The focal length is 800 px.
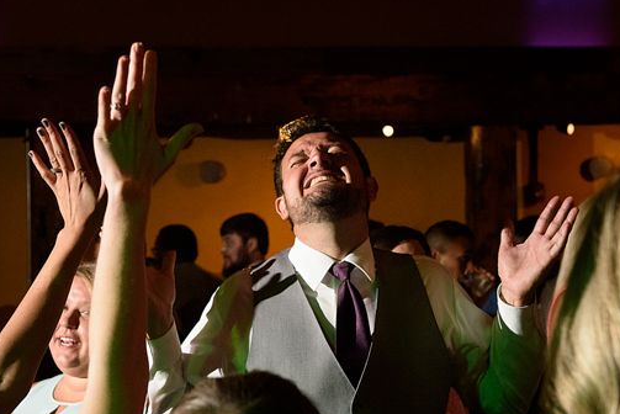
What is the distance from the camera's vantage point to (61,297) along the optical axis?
3.87ft

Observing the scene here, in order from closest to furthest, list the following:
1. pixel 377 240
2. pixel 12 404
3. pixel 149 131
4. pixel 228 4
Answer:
1. pixel 149 131
2. pixel 12 404
3. pixel 377 240
4. pixel 228 4

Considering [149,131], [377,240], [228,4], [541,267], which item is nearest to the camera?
[149,131]

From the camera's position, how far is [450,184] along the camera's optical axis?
6.58 meters

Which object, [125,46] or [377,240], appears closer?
[377,240]

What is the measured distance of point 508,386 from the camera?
1.62 m

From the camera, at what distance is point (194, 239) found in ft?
14.2

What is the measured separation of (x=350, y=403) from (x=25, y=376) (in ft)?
2.18

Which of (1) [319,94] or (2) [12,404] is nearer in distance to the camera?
(2) [12,404]

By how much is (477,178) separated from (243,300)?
127 inches

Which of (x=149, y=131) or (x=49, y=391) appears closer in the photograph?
(x=149, y=131)

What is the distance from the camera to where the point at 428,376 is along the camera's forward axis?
1.67 m

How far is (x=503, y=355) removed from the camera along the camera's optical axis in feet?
5.29

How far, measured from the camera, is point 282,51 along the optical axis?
4.57 metres

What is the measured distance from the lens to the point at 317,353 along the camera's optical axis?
1640 millimetres

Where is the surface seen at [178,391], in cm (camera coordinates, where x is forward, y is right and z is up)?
(159, -27, -37)

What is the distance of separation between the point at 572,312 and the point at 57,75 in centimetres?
391

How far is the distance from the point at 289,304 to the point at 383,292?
210 mm

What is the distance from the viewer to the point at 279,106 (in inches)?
169

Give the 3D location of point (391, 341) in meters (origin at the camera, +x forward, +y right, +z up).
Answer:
(1.67, 0.17, -0.28)

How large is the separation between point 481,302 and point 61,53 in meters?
2.70

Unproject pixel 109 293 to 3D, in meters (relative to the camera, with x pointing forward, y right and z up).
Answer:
(0.83, -0.21, -0.09)

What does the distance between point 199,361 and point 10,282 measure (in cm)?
451
